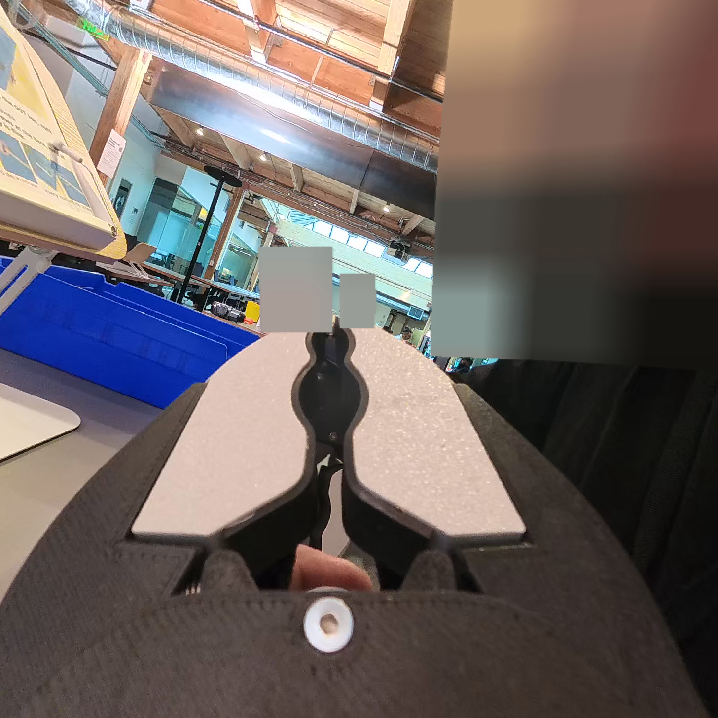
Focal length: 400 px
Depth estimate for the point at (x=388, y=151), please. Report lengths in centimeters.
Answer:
Somewhere near 377.5 centimeters.
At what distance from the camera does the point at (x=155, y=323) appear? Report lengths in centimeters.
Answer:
Maybe 43.6 centimeters.
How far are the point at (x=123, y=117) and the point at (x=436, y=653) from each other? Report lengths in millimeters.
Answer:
approx 5098 millimeters
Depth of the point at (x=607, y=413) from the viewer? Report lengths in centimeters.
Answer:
30.6 centimeters or so.
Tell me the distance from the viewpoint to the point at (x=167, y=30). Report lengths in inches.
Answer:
Close to 132.6 inches.
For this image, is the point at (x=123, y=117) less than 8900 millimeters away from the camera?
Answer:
Yep.
